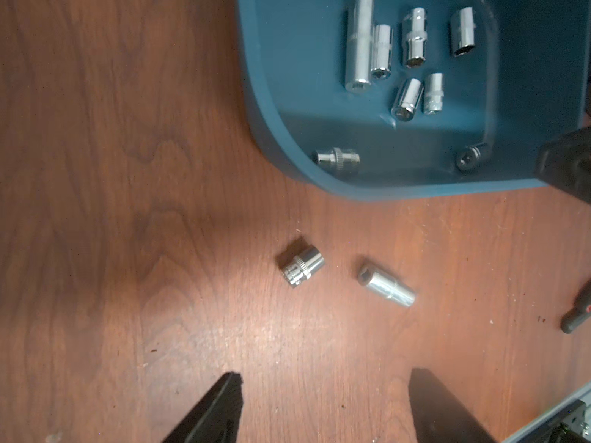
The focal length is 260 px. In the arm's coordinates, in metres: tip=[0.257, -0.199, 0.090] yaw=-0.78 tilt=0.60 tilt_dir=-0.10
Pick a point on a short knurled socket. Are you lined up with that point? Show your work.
Short knurled socket: pixel (300, 264)
Spot straight below the gripper: (272, 303)
Error right in the image ≈ 0.014 m
Error up in the image ≈ 0.025 m
Image right, in the arm's axes = (cos(yaw), sin(yaw)) = (cos(-0.78), sin(-0.78)) = (0.711, -0.703)
Image up, in the arm's axes = (-sin(yaw), cos(yaw)) = (0.703, 0.711)
Move = error right * image right + error up * image up = 0.014 * (0.711, -0.703) + 0.025 * (0.703, 0.711) = (0.028, 0.008) m
New position = tip + move = (0.257, -0.199) + (0.028, 0.008) = (0.285, -0.191) m
Distance to move = sqrt(0.028^2 + 0.008^2) = 0.029 m
Lined up (within 0.02 m)? 0.029 >= 0.02, so no
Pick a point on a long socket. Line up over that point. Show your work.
Long socket: pixel (387, 285)
Spot straight below the gripper: (272, 303)
Error right in the image ≈ 0.081 m
Error up in the image ≈ 0.004 m
Image right, in the arm's axes = (cos(yaw), sin(yaw)) = (cos(-0.78), sin(-0.78)) = (0.711, -0.703)
Image up, in the arm's axes = (-sin(yaw), cos(yaw)) = (0.703, 0.711)
Move = error right * image right + error up * image up = 0.081 * (0.711, -0.703) + 0.004 * (0.703, 0.711) = (0.060, -0.054) m
New position = tip + move = (0.257, -0.199) + (0.060, -0.054) = (0.317, -0.253) m
Distance to move = sqrt(0.060^2 + (-0.054)^2) = 0.081 m
Lined up before moving (within 0.02 m)? 0.081 >= 0.02, so no
